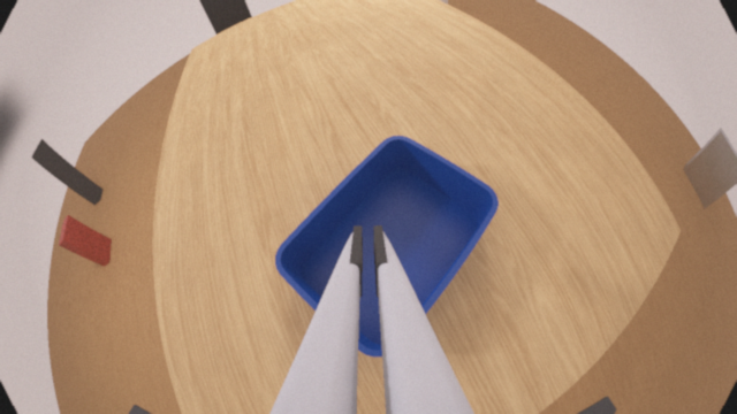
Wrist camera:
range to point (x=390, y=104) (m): 0.343
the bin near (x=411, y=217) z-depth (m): 0.258
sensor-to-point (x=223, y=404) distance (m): 0.185
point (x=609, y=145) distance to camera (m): 0.273
